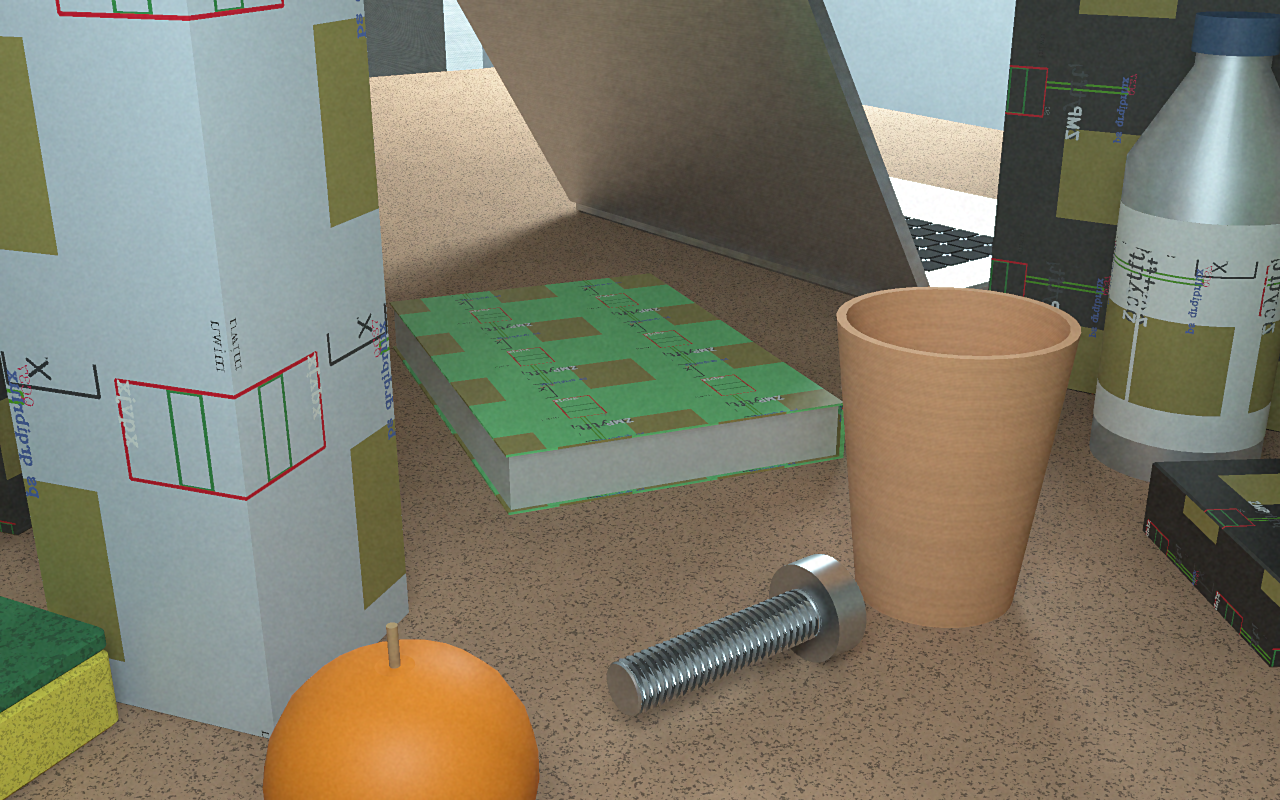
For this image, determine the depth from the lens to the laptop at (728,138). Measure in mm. 733
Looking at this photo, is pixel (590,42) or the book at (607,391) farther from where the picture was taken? pixel (590,42)
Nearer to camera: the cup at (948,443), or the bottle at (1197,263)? cup
